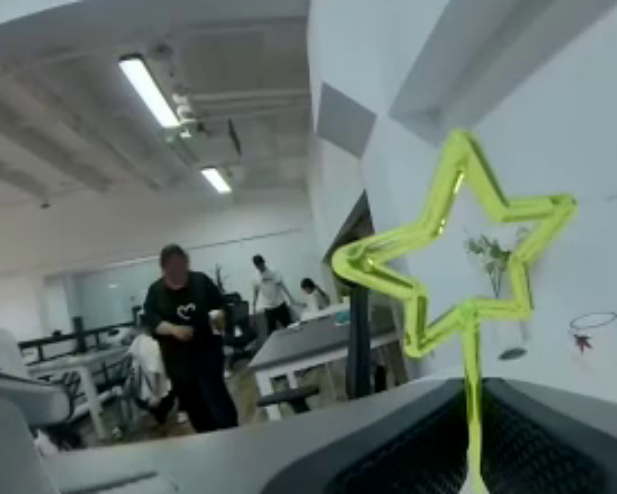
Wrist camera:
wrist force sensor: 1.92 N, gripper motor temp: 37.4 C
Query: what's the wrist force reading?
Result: 1.92 N
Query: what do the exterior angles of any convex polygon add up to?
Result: They add up to 360 degrees, taking one at each vertex.
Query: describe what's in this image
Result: A yellow-green wand-like object stands upright close to the camera, with a tilted view of an office-like room behind it where a few people are around desks under ceiling lights.
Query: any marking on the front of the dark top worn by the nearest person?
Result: Yes, there's a white heart-like design on the chest.
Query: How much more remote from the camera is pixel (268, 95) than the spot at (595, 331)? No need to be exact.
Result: Around 2.9 m, I think.
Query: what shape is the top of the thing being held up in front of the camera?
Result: It's a hollow five-pointed star outline.
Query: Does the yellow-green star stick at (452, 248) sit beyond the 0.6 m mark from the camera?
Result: yes
